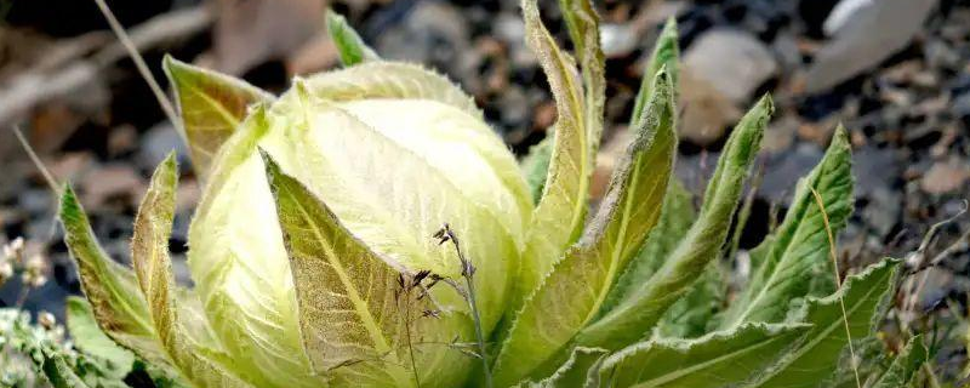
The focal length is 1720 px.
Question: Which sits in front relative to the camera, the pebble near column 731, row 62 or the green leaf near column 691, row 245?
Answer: the green leaf

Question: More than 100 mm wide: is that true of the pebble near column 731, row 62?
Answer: no

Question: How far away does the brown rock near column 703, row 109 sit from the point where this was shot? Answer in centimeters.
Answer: roughly 86.8 cm

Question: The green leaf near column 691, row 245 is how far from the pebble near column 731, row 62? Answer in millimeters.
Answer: roughly 364 mm

